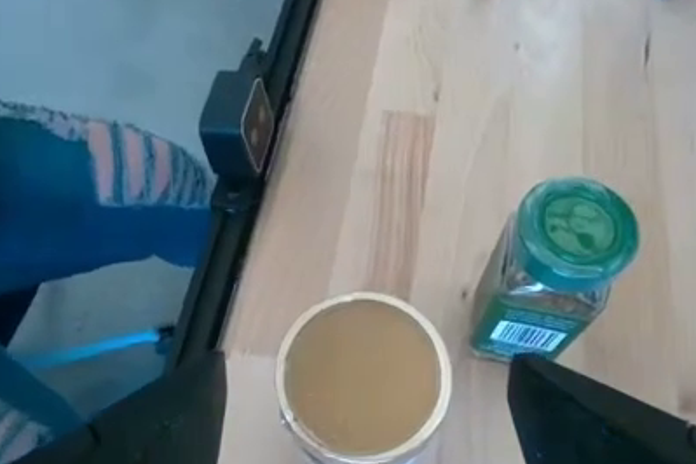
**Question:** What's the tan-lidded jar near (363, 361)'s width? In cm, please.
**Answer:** 5.7 centimetres

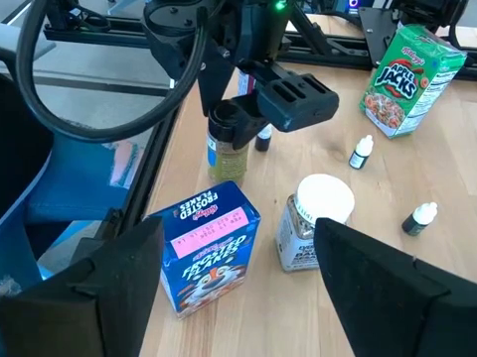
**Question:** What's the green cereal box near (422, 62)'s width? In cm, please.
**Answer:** 8.1 centimetres

